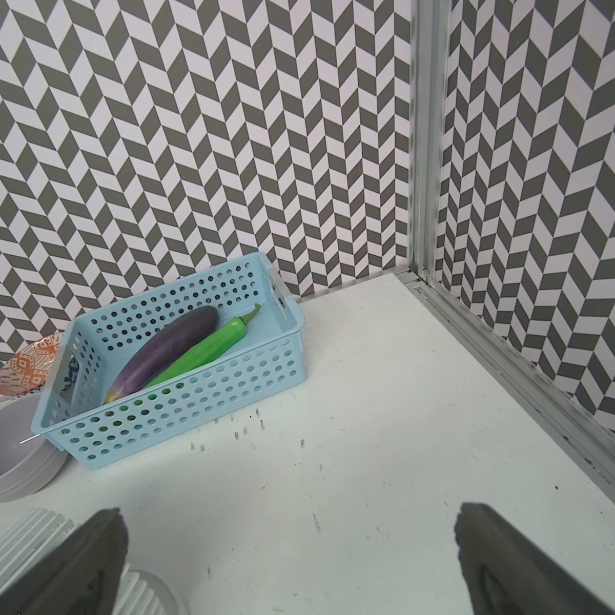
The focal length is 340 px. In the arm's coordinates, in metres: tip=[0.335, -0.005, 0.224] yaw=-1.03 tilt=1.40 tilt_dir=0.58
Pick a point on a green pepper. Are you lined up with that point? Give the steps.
Green pepper: at (215, 344)
Going straight down, the gripper lands: below the image
Error right in the image ≈ -0.110 m
Error up in the image ≈ 0.310 m
Image right, in the arm's axes = (cos(yaw), sin(yaw)) = (cos(-1.03), sin(-1.03)) = (0.515, -0.857)
Image up, in the arm's axes = (-sin(yaw), cos(yaw)) = (0.857, 0.515)
Move = error right × image right + error up × image up = -0.110 × (0.515, -0.857) + 0.310 × (0.857, 0.515) = (0.209, 0.254) m
New position = tip + move = (0.335, -0.005) + (0.209, 0.254) = (0.544, 0.249) m
Distance to move = √(0.209² + 0.254²) = 0.329 m
Lined up (within 0.02 m)? 0.329 ≥ 0.02, so no
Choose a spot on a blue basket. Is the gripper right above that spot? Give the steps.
Blue basket: at (99, 432)
Going straight down, the gripper lands: below the image
Error right in the image ≈ -0.214 m
Error up in the image ≈ 0.174 m
Image right, in the arm's axes = (cos(yaw), sin(yaw)) = (cos(-1.03), sin(-1.03)) = (0.515, -0.857)
Image up, in the arm's axes = (-sin(yaw), cos(yaw)) = (0.857, 0.515)
Move = error right × image right + error up × image up = -0.214 × (0.515, -0.857) + 0.174 × (0.857, 0.515) = (0.039, 0.273) m
New position = tip + move = (0.335, -0.005) + (0.039, 0.273) = (0.374, 0.268) m
Distance to move = √(0.039² + 0.273²) = 0.276 m
Lined up (within 0.02 m)? 0.276 ≥ 0.02, so no
